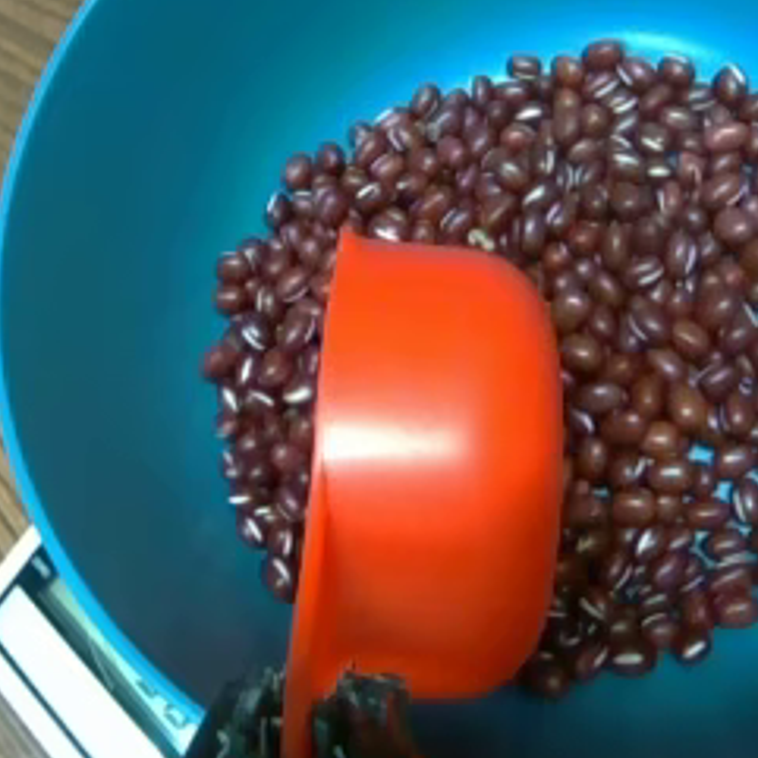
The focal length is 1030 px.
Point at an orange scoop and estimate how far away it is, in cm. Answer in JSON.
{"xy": [423, 586], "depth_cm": 11.6}
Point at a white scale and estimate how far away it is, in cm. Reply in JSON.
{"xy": [108, 728], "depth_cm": 22.1}
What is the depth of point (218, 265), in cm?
20.2
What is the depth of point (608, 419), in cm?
17.6
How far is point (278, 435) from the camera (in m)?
0.18
